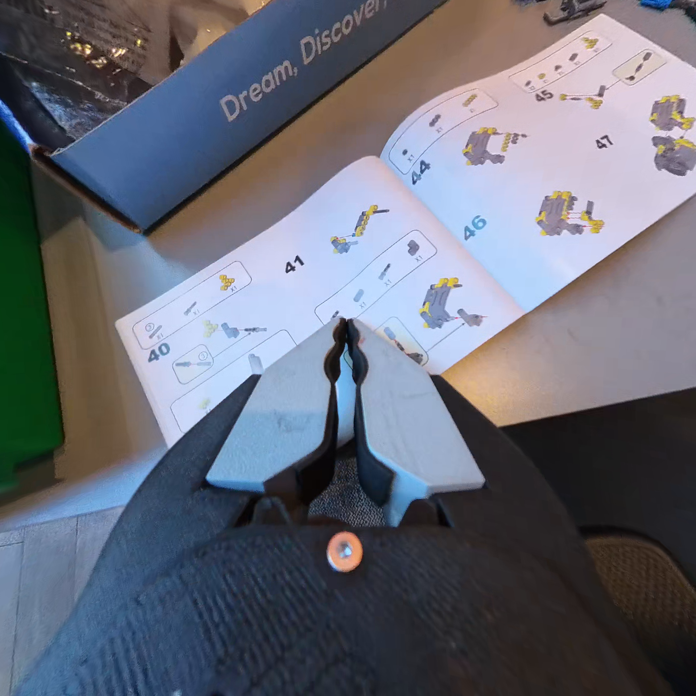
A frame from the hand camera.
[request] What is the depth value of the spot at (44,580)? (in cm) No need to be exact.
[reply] 80 centimetres.
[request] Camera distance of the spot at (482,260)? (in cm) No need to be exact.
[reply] 15 centimetres.
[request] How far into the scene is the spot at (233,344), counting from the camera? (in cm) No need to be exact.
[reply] 16 centimetres.
